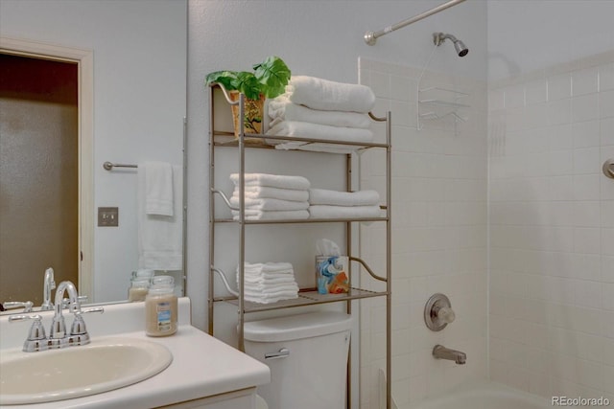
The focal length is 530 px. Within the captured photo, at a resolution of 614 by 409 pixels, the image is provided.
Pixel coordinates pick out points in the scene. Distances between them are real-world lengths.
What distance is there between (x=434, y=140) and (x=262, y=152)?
889mm

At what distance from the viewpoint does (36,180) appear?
1515 millimetres

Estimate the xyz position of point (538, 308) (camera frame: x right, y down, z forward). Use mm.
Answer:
(1033, 466, 2344)

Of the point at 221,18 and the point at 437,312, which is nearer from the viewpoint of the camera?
the point at 221,18

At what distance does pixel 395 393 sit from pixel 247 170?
116 centimetres

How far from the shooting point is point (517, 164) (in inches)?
96.3

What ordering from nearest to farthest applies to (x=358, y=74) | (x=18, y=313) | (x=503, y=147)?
(x=18, y=313) < (x=358, y=74) < (x=503, y=147)

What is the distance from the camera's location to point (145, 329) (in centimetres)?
162

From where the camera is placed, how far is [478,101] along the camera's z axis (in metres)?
2.54

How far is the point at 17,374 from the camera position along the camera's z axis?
1.31 m

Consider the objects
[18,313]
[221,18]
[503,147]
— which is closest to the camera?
[18,313]

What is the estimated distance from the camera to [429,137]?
2357mm

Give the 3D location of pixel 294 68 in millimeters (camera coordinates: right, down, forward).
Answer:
(-48, -510, 1966)

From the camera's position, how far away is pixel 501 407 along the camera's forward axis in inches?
93.3

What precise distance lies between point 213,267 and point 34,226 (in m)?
0.55

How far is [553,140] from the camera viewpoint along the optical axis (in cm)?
230

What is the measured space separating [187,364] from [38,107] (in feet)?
2.80

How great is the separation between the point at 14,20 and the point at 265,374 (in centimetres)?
119

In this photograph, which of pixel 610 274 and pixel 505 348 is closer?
pixel 610 274

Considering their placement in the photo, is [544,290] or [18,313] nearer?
[18,313]

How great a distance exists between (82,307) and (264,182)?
2.16 feet

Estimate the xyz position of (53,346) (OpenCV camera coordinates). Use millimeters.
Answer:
(-678, 379, 1404)

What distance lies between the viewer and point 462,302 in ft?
8.11
